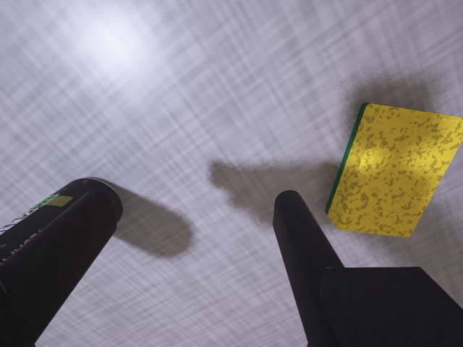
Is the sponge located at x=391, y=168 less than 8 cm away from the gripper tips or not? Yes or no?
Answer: no
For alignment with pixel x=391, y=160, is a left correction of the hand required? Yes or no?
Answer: no
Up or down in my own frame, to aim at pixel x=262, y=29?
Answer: Per the wrist feed, pointing the jaws at pixel x=262, y=29 needs a move up.
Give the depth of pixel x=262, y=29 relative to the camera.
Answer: In this image, the depth of pixel x=262, y=29 is roughly 15.6 cm.
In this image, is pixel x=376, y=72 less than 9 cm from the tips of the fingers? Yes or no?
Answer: no
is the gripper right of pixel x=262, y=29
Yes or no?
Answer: no
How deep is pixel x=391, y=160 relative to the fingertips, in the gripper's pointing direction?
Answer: Depth-wise, along the approach, pixel x=391, y=160 lies in front of the fingers by 6.3 cm.
